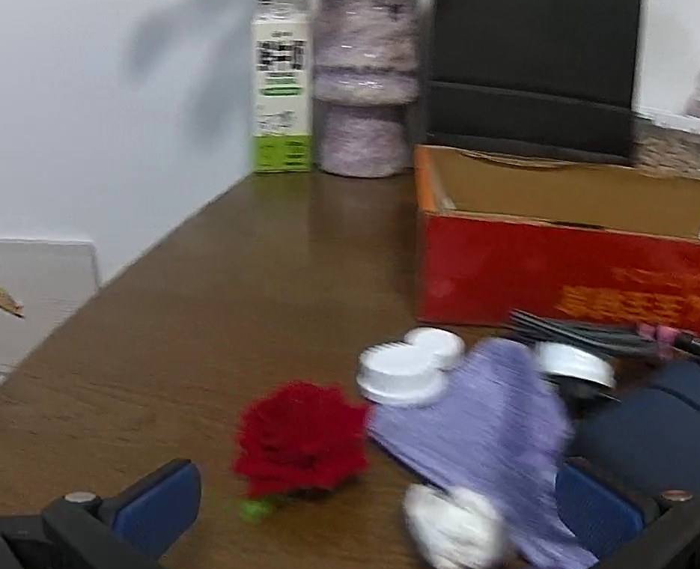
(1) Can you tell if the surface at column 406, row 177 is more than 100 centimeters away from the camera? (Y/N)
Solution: N
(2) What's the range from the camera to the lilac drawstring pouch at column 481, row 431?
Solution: ~24.7 centimeters
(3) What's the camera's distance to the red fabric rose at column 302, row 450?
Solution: ~20.4 centimeters
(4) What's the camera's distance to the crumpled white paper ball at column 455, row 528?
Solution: ~16.9 centimeters
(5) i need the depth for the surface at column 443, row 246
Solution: ~31.4 centimeters
